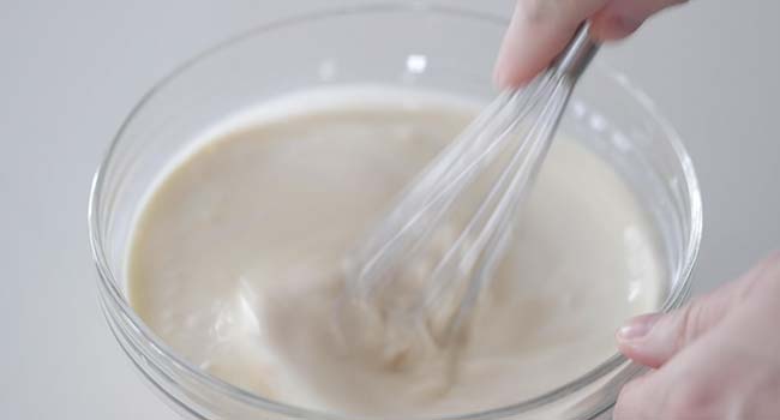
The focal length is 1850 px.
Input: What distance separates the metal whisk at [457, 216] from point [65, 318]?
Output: About 14.5 cm.
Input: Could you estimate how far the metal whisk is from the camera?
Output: About 66.7 cm.
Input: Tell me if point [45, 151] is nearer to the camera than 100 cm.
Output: Yes.
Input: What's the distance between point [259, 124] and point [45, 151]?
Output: About 8.4 cm.
